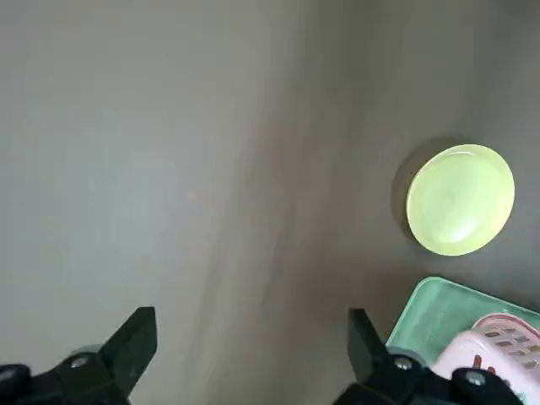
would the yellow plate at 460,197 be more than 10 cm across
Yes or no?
Yes
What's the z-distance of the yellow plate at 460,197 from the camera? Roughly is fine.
Its depth is about 21 in.
